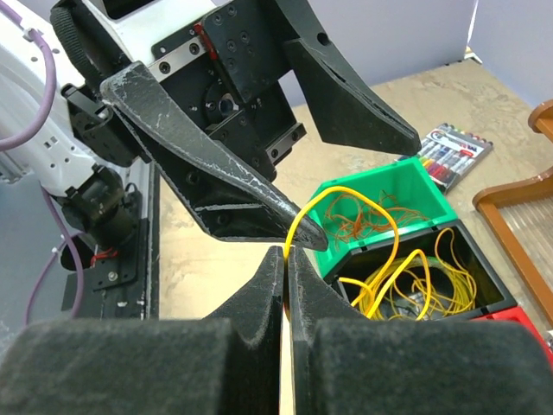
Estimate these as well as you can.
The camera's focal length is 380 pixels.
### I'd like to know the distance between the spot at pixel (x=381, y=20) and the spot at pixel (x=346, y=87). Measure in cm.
around 66.4 cm

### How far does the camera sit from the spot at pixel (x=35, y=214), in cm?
around 72.9 cm

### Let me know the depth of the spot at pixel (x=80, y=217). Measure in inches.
around 20.9 in

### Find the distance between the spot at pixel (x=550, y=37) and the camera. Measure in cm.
around 60.1 cm

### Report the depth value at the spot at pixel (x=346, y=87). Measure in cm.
around 20.4 cm

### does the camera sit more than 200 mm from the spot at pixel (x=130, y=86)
no

